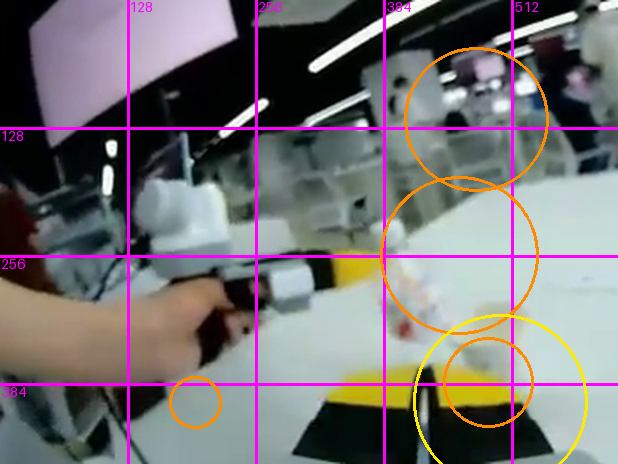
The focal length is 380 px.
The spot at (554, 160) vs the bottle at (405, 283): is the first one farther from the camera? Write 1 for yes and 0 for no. 1
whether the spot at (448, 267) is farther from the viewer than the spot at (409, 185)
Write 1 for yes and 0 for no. 0
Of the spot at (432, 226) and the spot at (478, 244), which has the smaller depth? the spot at (478, 244)
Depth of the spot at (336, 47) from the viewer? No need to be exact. about 4.9 metres
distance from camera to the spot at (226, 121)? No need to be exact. about 5.4 metres
